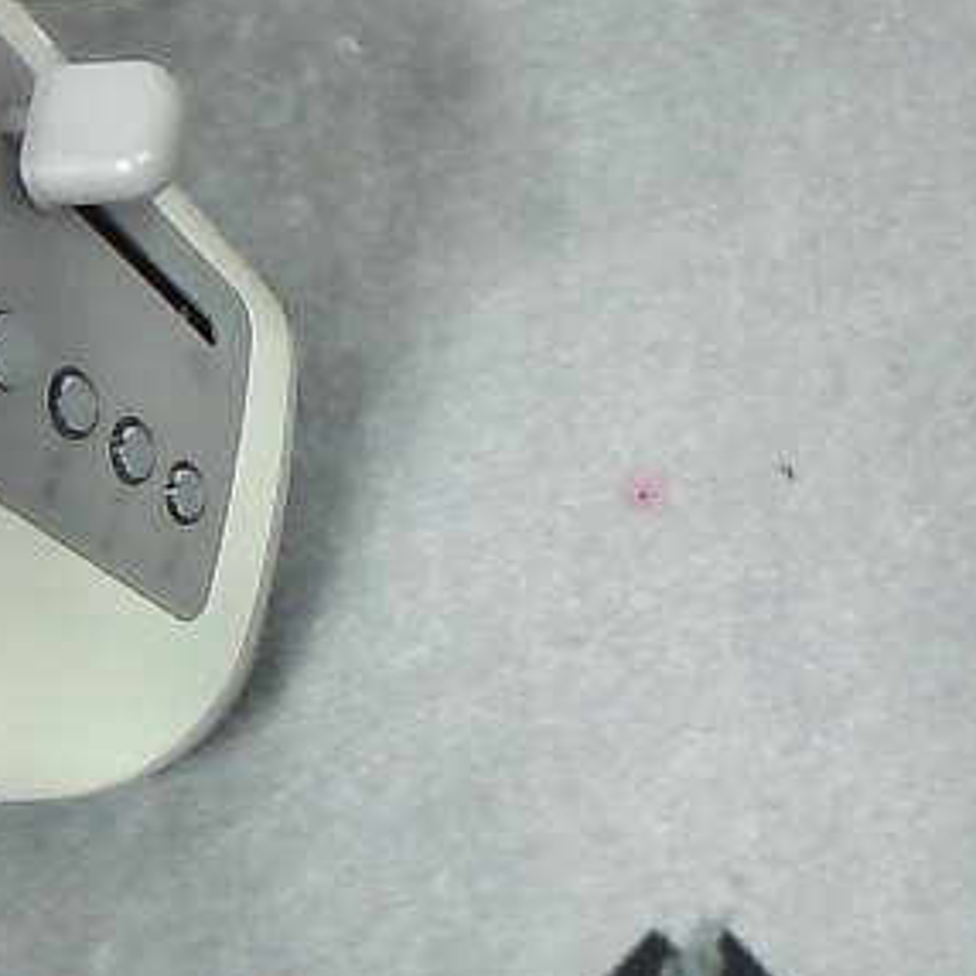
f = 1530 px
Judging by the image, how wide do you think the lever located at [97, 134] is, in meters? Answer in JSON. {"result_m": 0.029}
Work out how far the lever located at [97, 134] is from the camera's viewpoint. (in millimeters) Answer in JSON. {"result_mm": 277}
